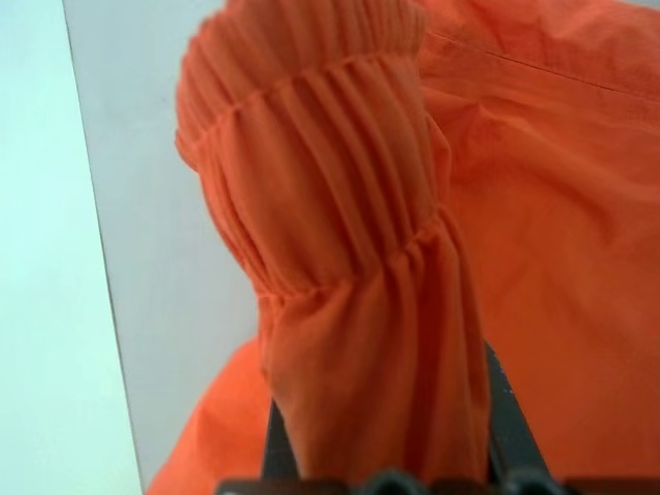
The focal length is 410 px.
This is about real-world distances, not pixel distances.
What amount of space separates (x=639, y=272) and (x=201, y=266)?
0.22 meters

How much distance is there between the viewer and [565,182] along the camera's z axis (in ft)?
0.49

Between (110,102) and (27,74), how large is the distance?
125 mm

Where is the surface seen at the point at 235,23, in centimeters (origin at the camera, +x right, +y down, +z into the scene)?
(-1.6, -3.8, 6.9)

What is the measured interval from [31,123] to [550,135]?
403 millimetres

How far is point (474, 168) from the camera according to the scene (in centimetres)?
16.3

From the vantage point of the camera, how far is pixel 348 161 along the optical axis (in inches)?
2.85

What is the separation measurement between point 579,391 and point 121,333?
25.4 cm

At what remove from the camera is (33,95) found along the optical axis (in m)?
0.36

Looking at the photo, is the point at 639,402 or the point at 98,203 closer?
the point at 639,402

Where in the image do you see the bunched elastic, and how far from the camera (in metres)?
(340, 258), 0.071 metres

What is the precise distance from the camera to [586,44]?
0.521 ft

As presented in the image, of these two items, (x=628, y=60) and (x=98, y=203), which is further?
(x=98, y=203)

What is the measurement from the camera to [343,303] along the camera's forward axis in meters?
0.07

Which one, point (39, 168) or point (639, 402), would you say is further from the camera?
point (39, 168)

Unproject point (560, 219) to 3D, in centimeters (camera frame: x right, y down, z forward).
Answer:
(8.5, -1.1, 14.9)

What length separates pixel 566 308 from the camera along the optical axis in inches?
5.64

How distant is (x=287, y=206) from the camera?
70 millimetres
